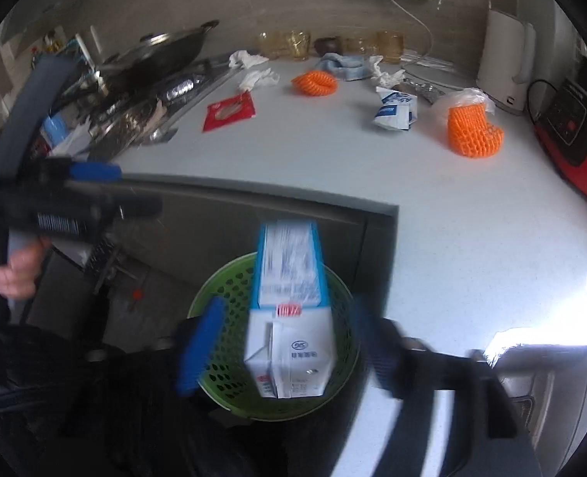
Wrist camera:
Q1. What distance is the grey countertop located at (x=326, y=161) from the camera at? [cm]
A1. 26.3 centimetres

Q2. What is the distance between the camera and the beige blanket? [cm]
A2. Can't see any beige blanket

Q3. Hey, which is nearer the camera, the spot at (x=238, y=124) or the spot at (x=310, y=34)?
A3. The spot at (x=238, y=124)

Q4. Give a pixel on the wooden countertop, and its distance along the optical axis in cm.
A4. No wooden countertop in this image

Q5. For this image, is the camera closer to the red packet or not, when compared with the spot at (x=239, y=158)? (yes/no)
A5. No

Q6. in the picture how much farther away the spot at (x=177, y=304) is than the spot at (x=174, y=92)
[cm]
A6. 64.7 centimetres

